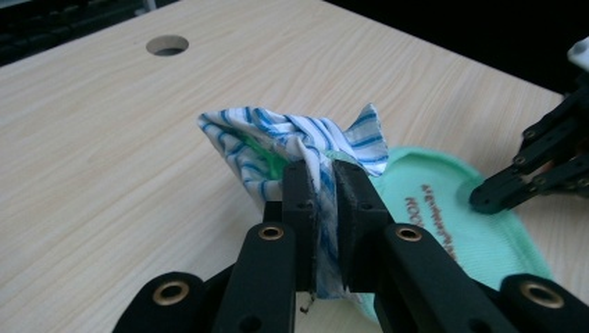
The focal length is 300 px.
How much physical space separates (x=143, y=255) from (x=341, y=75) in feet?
0.906

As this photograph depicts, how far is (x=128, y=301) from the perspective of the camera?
0.611ft

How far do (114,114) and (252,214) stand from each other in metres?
0.172

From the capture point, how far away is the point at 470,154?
0.960 feet

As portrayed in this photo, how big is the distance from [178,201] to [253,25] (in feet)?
0.938

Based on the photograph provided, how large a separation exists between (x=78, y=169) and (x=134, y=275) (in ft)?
0.356

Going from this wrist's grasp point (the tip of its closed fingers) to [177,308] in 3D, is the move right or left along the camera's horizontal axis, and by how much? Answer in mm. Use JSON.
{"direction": "left", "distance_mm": 30}

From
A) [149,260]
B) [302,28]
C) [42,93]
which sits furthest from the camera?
[302,28]

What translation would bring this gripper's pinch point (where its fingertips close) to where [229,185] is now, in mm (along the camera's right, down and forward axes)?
(-62, 8, 132)

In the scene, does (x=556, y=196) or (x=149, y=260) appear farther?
(x=556, y=196)

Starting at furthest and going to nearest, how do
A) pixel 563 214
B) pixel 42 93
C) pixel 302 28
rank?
pixel 302 28
pixel 42 93
pixel 563 214

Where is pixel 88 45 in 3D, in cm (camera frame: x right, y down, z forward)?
(-24.3, -14.3, 35.2)

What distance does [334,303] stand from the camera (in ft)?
0.643

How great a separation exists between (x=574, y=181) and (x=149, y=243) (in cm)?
29.6

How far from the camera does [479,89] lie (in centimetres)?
36.3

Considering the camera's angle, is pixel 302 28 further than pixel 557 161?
Yes

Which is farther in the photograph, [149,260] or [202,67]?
[202,67]

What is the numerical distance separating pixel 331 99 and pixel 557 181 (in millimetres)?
204

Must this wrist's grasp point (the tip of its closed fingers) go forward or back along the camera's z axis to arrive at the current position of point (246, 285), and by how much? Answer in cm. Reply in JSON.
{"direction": "back", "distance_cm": 5.9}

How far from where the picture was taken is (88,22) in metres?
1.607

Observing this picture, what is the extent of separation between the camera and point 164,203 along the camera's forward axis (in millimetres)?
230

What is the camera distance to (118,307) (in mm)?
183

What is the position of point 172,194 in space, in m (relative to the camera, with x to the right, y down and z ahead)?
(-0.095, 0.022, 0.236)

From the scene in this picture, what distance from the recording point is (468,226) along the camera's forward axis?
241 millimetres

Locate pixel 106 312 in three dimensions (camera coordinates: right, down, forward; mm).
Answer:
(-114, 89, 181)

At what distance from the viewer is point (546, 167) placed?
0.231 m

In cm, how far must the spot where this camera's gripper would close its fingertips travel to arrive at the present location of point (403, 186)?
17.0
